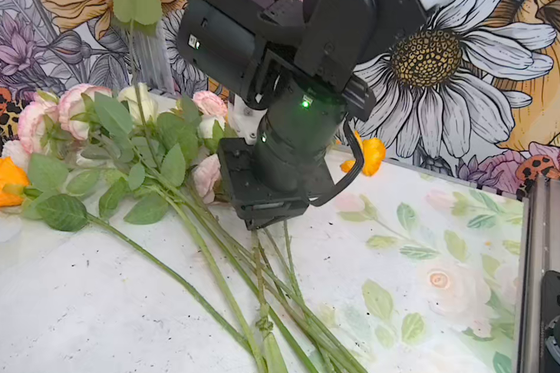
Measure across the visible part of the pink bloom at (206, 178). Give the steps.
True size ~ 5.5 cm
Opposite edges: (206, 157), (206, 202)
Size in the image = 202 - 157 = 45 px
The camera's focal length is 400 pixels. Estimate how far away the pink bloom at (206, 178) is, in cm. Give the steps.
Distance = focal length * true size / size in the image = 400 * 5.5 / 45 = 48.9 cm
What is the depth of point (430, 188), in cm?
57.5
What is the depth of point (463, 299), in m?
0.43
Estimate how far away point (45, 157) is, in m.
0.50
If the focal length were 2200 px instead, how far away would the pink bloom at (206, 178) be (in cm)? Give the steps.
Distance = focal length * true size / size in the image = 2200 * 5.5 / 45 = 268.9 cm
